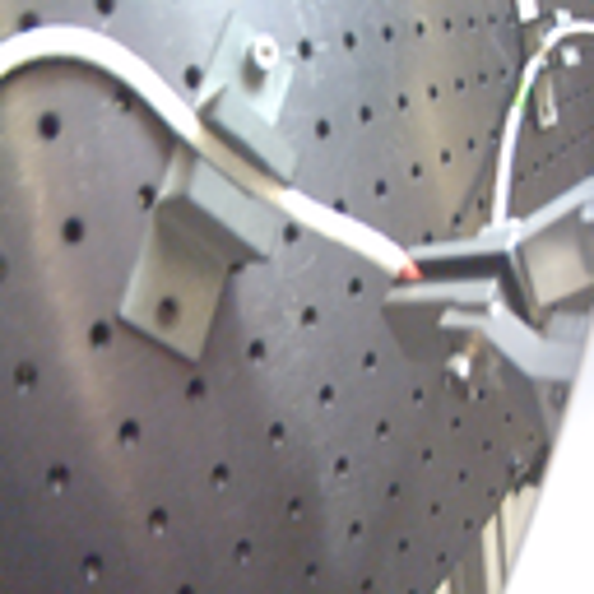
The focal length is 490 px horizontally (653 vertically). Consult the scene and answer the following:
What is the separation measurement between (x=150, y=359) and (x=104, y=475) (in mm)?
31

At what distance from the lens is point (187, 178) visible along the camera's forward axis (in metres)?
0.126

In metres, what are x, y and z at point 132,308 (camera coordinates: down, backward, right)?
(0.002, -0.140, -0.051)

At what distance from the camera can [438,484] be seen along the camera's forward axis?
236 mm

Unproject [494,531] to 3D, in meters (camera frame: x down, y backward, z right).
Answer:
(0.206, -0.525, 0.229)

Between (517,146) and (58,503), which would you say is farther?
(517,146)

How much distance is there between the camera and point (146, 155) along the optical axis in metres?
0.146

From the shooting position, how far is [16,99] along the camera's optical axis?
0.396 feet

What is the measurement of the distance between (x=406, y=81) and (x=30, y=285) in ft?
0.565

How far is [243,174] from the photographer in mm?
146

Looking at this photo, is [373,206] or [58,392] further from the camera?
[373,206]

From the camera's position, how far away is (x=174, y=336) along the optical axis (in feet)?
0.489

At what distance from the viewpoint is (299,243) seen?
0.595ft

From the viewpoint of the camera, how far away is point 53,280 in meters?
0.130

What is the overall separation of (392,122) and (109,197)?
0.416 feet

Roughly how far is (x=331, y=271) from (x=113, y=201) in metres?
0.087

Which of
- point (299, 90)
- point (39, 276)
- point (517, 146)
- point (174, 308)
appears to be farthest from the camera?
point (517, 146)

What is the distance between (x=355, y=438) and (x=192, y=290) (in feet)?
0.286

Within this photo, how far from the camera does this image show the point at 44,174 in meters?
0.127

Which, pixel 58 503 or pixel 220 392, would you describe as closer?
pixel 58 503

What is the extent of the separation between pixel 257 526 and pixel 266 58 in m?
0.127

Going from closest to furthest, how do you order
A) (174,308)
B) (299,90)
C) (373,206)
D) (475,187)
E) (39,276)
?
(39,276)
(174,308)
(299,90)
(373,206)
(475,187)

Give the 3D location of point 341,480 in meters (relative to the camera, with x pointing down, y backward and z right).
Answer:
(0.056, -0.196, 0.016)
